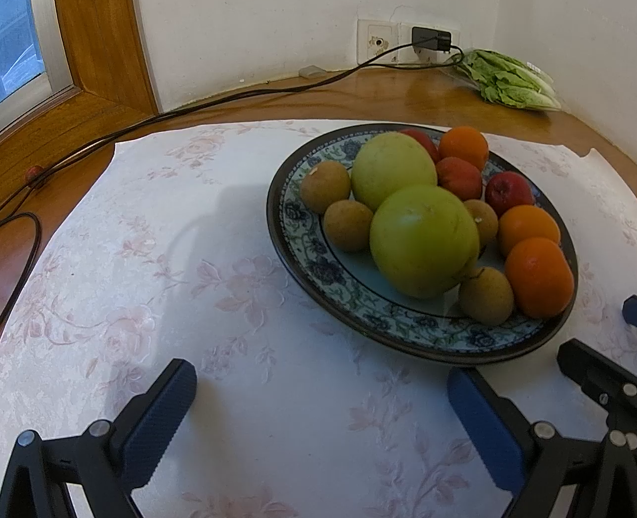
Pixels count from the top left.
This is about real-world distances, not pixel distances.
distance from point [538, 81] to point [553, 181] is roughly 31.4 cm
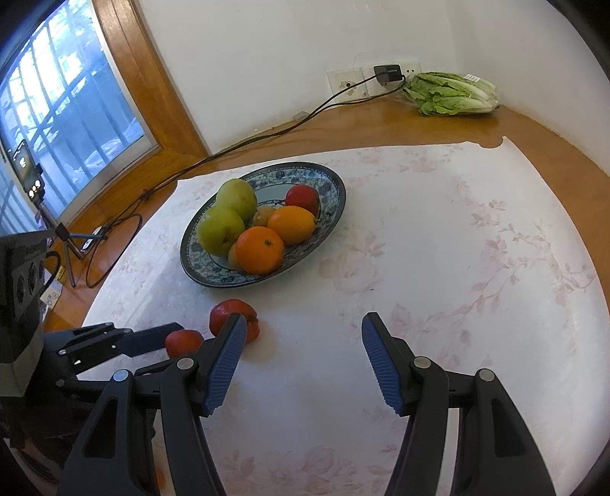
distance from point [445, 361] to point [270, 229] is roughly 14.6 cm
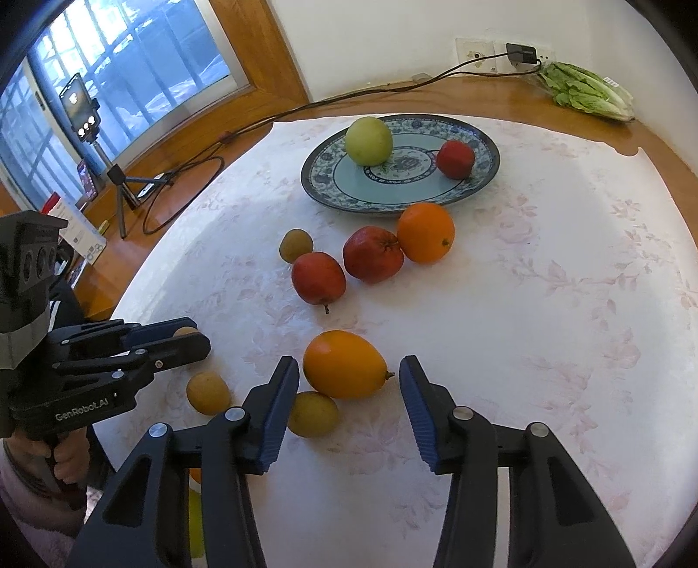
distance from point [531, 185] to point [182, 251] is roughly 34.4 cm
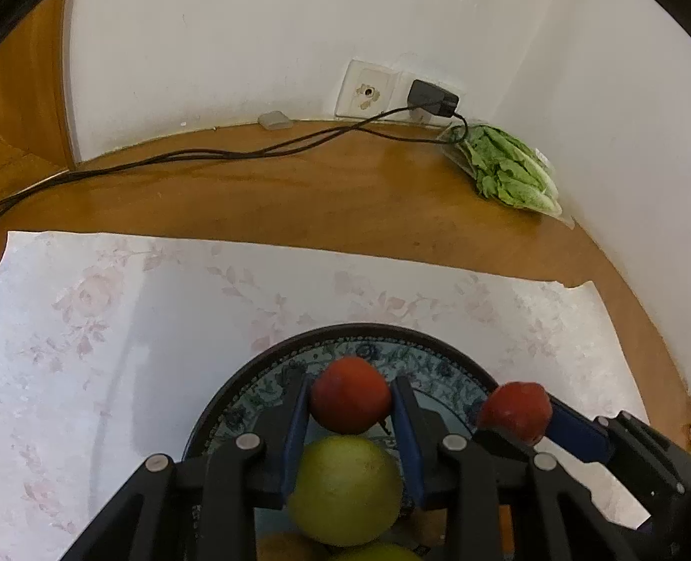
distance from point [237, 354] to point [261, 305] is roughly 3.4 cm
